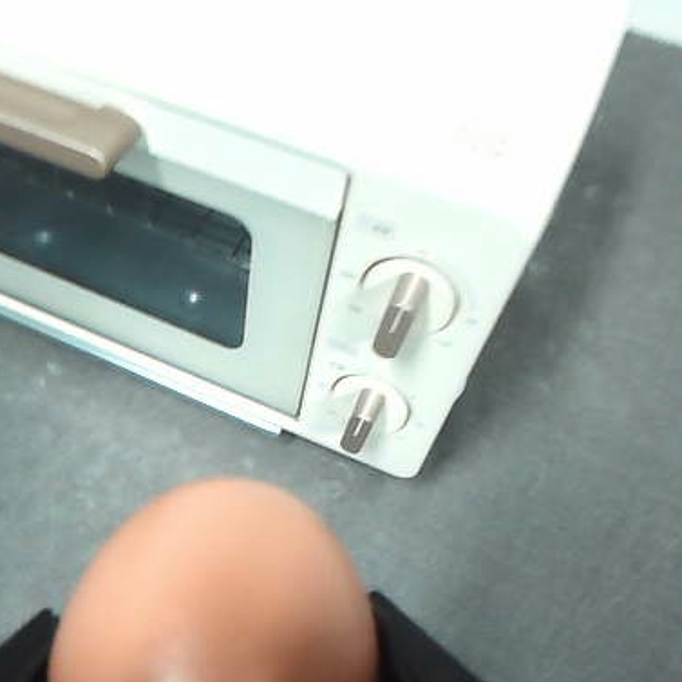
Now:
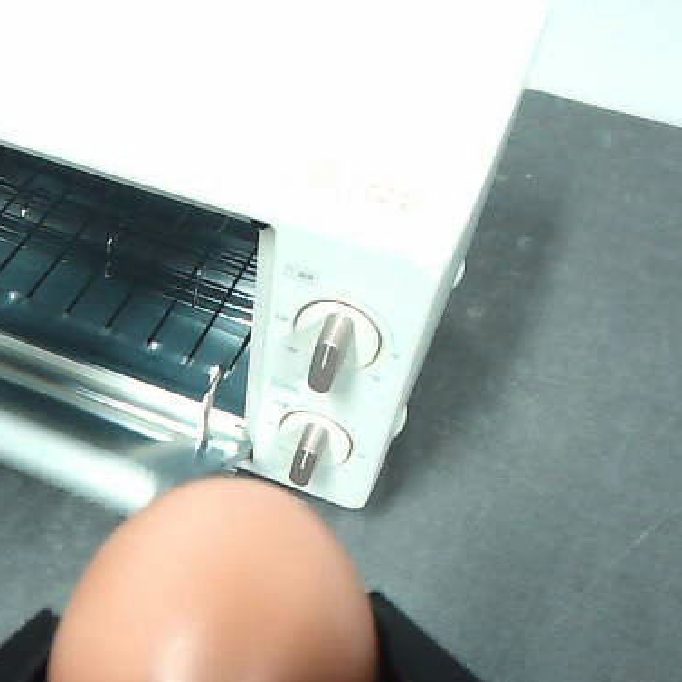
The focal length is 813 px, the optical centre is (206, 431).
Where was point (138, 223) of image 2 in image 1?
hidden
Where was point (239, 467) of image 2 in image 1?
[284, 429]
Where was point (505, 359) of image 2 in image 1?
[567, 319]
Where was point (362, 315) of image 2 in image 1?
[440, 275]
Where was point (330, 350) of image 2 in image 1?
[402, 313]
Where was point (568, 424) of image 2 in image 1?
[632, 392]
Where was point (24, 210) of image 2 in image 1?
hidden
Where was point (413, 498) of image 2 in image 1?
[464, 466]
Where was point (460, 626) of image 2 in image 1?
[509, 604]
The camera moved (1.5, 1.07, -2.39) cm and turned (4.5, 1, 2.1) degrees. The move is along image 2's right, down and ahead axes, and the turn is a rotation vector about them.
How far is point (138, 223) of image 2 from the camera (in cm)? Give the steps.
Same point in image 1: hidden, so can't triangulate
Estimated depth ≈ 55.8 cm
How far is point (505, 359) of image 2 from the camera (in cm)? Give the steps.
Same point in image 1: (567, 319)
Lens distortion: small
Without the rotation = (567, 319) rotated by (-4.5, -1, -2.1) degrees = (544, 371)
Shift in x = 544 - 505 = 39 px
Pixels from centre = 544 - 206 = 338 px
Depth = (focal length · move right - pixels from centre · move ahead) / shift = (813 · 1.5 - 338 · (-2.39)) / 39 = (1219.5 - (-807.82)) / 39 = 2027.32 / 39 = 52.0 cm
